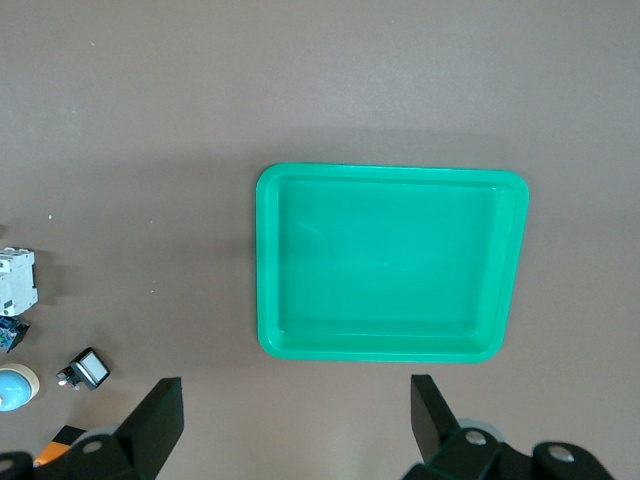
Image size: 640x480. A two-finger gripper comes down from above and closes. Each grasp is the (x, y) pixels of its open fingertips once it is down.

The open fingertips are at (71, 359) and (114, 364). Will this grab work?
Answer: Yes

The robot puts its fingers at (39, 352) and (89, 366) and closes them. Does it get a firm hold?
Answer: No

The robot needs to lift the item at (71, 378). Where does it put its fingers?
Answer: [[65, 359], [113, 375]]

